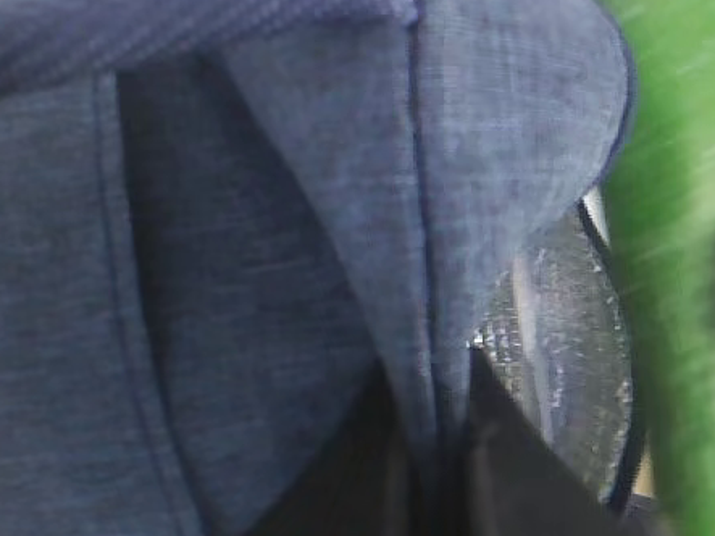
<question>What distance is pixel 465,481 from the camera at? Reply in plain English.</question>
<answer>Close to 8.6 cm.</answer>
<question>Give me the range from the camera to pixel 391,435. Reply in plain English.</question>
<answer>That's 9.2 cm.</answer>
<question>Does pixel 302,528 lie farther from the camera than pixel 423,436? Yes or no?</question>
<answer>No.</answer>
<question>How far is pixel 309,504 to pixel 359,498? Reply in plain English.</question>
<answer>Roughly 0.5 cm in a straight line.</answer>
<question>What's the range from the camera to pixel 359,498? Reply in plain English.</question>
<answer>Roughly 8.0 cm.</answer>
<question>Check: pixel 357,425 nearer than 20 cm to camera? Yes or no?</question>
<answer>Yes.</answer>
<question>Between pixel 465,481 and pixel 302,528, how far is it? Reply in plain English.</question>
<answer>Around 2.0 cm.</answer>
<question>How far does pixel 423,436 sit from pixel 391,435? Reply in plain English.</question>
<answer>Looks like 0.6 cm.</answer>
